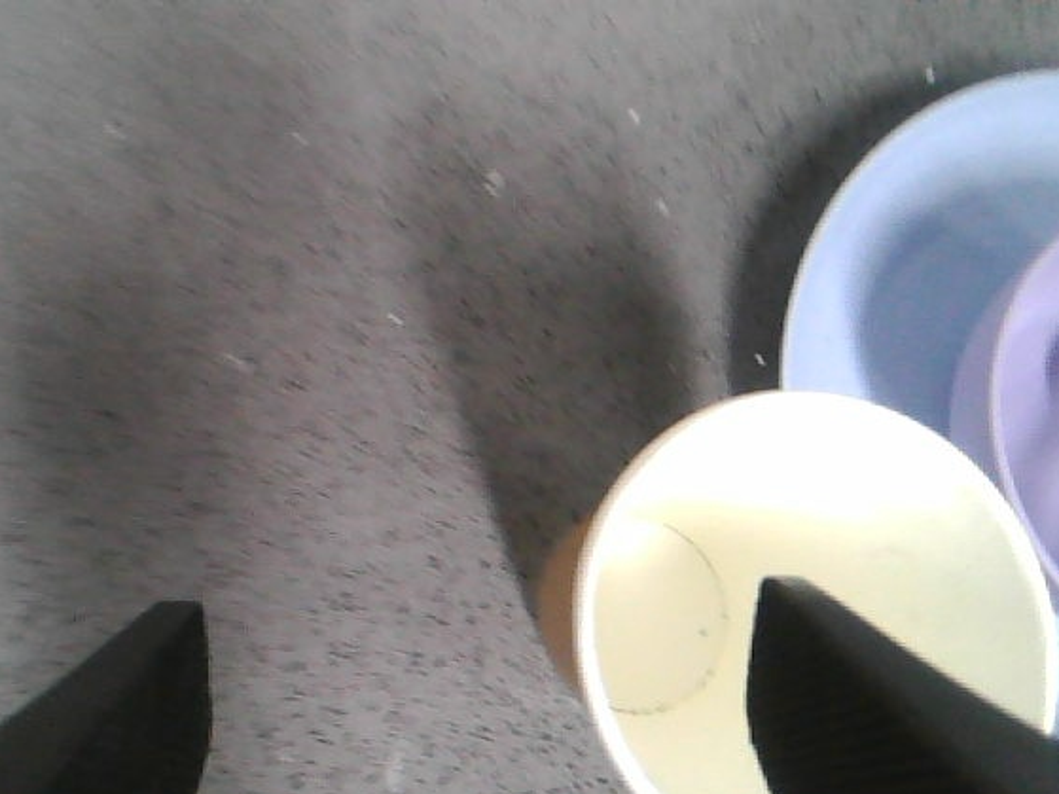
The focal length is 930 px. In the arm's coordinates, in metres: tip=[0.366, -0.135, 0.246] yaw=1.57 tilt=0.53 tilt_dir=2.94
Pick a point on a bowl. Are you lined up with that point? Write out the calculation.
Bowl: at (830, 491)
Where the gripper would land: (399, 587)
Offset right in the image ≈ 0.091 m
Offset up in the image ≈ 0.026 m
Image right, in the arm's axes = (cos(yaw), sin(yaw)) = (cos(1.57), sin(1.57)) = (0.001, 1.000)
Image up, in the arm's axes = (-sin(yaw), cos(yaw)) = (-1.000, 0.001)
Move = offset right × image right + offset up × image up = 0.091 × (0.001, 1.000) + 0.026 × (-1.000, 0.001) = (-0.026, 0.091) m
Target = tip + move = (0.366, -0.135) + (-0.026, 0.091) = (0.340, -0.044) m
Length of the move = √((-0.026)² + 0.091²) = 0.095 m
Lined up (within 0.02 m)? 0.095 ≥ 0.02, so no
